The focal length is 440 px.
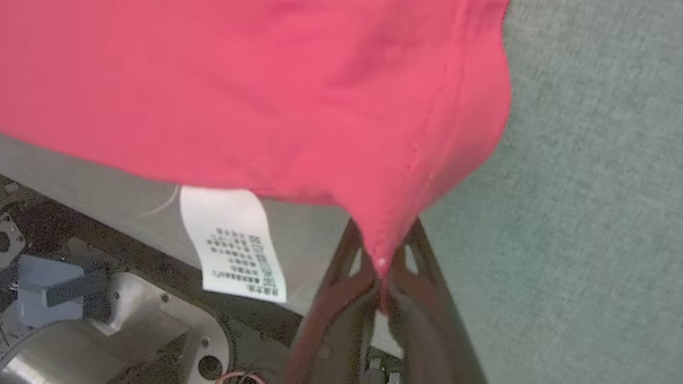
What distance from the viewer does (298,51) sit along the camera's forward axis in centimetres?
16.0

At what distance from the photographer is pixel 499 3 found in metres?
0.142

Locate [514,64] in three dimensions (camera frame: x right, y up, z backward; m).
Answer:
(0.059, 0.044, -0.146)

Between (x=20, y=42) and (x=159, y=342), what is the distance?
1.049 ft

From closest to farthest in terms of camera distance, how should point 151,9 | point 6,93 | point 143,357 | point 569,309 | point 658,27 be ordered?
point 658,27, point 569,309, point 151,9, point 6,93, point 143,357

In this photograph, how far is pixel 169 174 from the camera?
0.606 ft

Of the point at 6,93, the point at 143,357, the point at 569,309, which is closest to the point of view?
the point at 569,309

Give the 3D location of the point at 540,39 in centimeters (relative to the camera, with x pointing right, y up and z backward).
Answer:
(6.7, 5.1, -14.1)

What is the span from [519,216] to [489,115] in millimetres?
39

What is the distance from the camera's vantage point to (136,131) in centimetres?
18.9

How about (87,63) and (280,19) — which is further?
(87,63)

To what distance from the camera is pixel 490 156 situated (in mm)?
153

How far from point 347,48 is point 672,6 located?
0.344 ft

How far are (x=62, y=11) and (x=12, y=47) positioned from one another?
3.3 centimetres

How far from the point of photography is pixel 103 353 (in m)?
0.409

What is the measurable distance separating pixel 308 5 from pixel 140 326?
15.97 inches

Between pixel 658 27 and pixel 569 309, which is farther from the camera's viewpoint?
pixel 569 309

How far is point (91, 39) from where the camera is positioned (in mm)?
191

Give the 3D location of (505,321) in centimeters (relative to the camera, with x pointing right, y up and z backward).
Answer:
(6.2, -4.9, -16.4)

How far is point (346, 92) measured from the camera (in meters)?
0.151

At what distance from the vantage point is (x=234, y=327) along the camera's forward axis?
47.0cm

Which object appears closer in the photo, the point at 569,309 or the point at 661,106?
the point at 661,106
